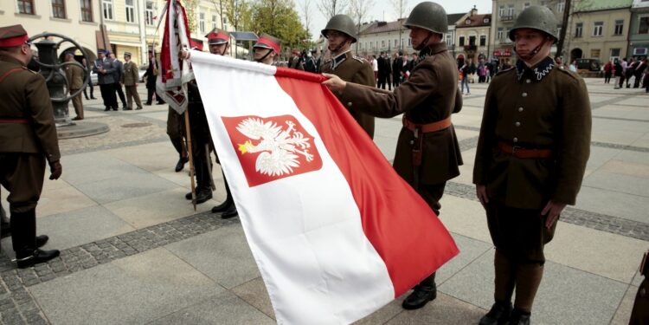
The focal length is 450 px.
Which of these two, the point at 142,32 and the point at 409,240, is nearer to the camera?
the point at 409,240

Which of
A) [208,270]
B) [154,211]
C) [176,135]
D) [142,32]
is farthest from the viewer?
[142,32]

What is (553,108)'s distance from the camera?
2.40 m

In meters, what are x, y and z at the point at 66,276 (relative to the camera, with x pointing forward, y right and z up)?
(3.43, -1.98, -0.88)

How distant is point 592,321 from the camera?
2.80 meters

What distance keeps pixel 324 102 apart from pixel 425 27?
81 cm

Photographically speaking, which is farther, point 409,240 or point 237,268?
point 237,268

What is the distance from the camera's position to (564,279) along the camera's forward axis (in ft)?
11.0

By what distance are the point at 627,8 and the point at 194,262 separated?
66.1 meters

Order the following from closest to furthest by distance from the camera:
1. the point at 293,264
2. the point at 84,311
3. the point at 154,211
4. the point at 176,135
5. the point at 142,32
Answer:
the point at 293,264, the point at 84,311, the point at 154,211, the point at 176,135, the point at 142,32

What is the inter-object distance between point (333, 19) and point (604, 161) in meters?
5.83

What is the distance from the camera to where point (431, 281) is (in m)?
3.04

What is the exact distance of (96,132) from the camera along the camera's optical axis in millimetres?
9781

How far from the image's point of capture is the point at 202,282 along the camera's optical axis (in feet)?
11.0

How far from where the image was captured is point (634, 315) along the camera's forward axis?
1.84 metres

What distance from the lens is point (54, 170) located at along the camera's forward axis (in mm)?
3662

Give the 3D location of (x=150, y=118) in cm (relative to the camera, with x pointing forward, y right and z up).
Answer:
(1242, -486, 123)

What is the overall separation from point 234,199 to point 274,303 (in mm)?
497

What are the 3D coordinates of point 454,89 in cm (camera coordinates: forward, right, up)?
(288, 84, 47)

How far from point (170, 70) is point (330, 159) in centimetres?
291

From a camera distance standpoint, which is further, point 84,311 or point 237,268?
point 237,268

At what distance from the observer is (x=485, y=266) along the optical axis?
11.7ft

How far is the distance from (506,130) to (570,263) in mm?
1709
